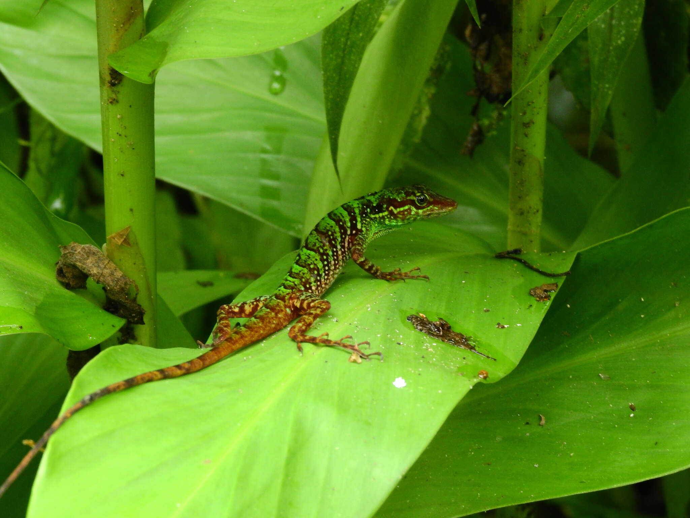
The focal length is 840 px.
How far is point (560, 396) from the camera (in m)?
0.19
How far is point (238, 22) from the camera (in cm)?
15.7
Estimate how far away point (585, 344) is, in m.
0.19
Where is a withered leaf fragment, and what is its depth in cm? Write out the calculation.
Location: (443, 333)
Edges: (408, 316), (495, 358)
Span in the image = √((495 - 408)² + (358 - 316)²) = 97 px
True span ≈ 2.0 cm
Depth = focal length · true span / span in the image = 840 · 2.0 / 97 = 17.3 cm
